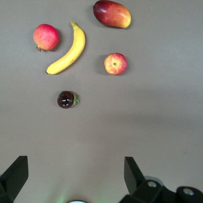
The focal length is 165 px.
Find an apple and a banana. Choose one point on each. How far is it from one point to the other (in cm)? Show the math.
Apple: at (115, 63), depth ≈ 50.4 cm
Banana: at (70, 51), depth ≈ 53.4 cm
Difference across the image ≈ 15.0 cm
Depth difference = 53.4 − 50.4 = 3.0 cm
Total distance = √(difference across the image² + depth difference²) = √(15.0² + 3.0²) = 15.3 cm
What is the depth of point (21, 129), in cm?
64.8
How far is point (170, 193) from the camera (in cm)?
10.2
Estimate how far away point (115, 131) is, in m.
0.62
